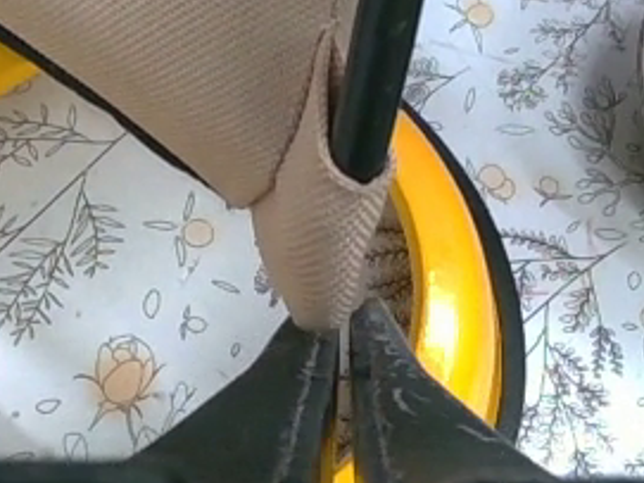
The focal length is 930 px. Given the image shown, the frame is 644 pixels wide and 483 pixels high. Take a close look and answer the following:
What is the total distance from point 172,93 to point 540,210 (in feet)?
0.655

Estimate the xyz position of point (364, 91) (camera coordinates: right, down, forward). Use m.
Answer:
(0.005, -0.017, 0.101)

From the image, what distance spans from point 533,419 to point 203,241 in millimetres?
112

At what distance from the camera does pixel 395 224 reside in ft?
0.957

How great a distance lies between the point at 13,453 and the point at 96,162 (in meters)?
0.087

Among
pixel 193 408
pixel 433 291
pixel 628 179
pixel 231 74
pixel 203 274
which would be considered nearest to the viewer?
pixel 193 408

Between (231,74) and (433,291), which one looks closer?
(231,74)

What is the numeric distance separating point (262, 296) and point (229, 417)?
0.182 meters

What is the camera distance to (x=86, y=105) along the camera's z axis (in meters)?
0.288

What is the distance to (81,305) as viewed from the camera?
26.5cm

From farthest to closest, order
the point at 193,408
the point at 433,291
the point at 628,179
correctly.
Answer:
the point at 628,179
the point at 433,291
the point at 193,408

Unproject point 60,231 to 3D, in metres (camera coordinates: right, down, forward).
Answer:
(-0.076, -0.003, 0.272)

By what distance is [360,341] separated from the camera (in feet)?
0.417

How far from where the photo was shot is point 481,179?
306mm

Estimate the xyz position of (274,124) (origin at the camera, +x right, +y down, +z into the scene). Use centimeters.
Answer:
(-0.6, -1.6, 12.3)

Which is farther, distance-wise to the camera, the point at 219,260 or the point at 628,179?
the point at 628,179

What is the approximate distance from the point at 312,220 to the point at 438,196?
14.0 centimetres

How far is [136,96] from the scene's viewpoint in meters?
0.136

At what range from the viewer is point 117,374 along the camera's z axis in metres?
0.259

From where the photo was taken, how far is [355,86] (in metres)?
0.102

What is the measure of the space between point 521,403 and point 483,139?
90 millimetres

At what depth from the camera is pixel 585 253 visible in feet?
0.994

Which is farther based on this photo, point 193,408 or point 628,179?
point 628,179
